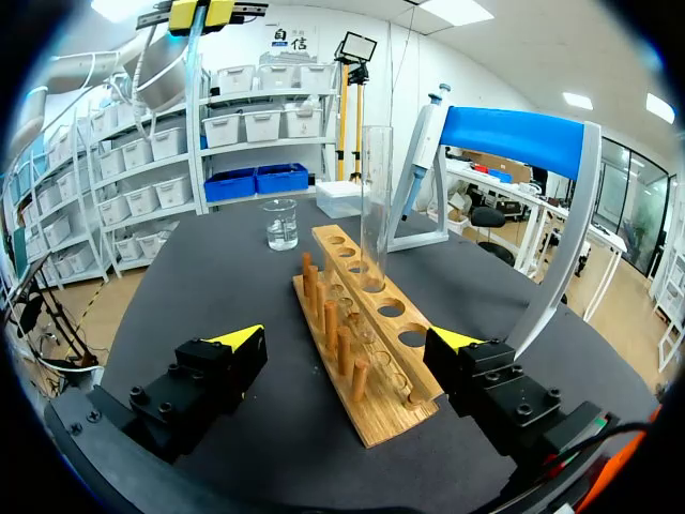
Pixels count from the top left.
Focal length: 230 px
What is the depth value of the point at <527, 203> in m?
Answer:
The point at <527, 203> sits about 1.27 m away.
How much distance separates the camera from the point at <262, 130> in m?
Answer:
Approximately 1.41 m.
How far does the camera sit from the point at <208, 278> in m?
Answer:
Looks like 0.32 m.
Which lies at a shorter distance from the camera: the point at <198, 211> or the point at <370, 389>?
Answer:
It looks like the point at <370, 389> is nearer.
